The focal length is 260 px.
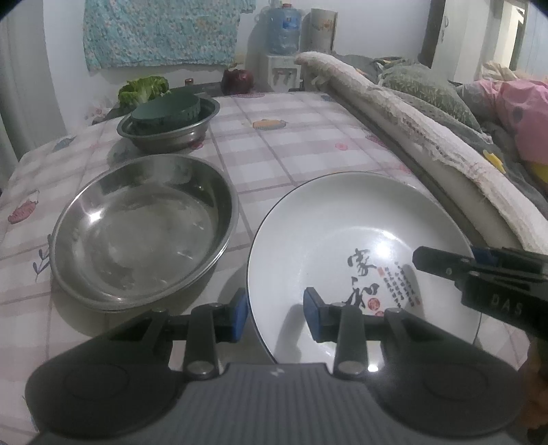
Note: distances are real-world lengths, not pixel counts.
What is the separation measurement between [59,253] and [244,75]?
2.117 ft

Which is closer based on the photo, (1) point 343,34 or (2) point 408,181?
(2) point 408,181

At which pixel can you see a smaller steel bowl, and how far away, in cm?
[171,134], 30.2 cm

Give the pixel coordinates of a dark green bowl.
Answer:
[164,110]

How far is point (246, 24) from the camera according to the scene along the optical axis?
1.499 m

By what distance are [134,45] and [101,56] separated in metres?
0.290

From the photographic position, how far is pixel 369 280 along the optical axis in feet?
0.604

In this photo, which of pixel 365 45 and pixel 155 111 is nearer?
pixel 155 111

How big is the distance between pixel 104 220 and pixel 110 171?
0.060m

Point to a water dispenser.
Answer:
(283, 51)

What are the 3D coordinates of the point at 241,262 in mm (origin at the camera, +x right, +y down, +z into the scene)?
(-32, 26, 226)

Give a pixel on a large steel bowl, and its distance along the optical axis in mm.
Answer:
(137, 233), 235 mm

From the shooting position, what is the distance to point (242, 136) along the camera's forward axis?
0.382 metres

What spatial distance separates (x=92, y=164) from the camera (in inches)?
12.85

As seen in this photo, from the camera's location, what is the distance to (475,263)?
0.432 ft

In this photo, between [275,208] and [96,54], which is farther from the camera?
[96,54]

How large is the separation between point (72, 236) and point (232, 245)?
0.171m

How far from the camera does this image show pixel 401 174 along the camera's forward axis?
0.347m

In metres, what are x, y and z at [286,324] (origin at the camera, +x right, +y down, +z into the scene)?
(0.006, 0.056, 0.151)

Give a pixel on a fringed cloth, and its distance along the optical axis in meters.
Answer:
(428, 137), 0.370 meters

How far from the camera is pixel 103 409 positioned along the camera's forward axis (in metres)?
0.036

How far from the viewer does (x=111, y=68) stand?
4.541 feet

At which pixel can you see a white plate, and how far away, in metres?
(343, 240), 0.200 metres
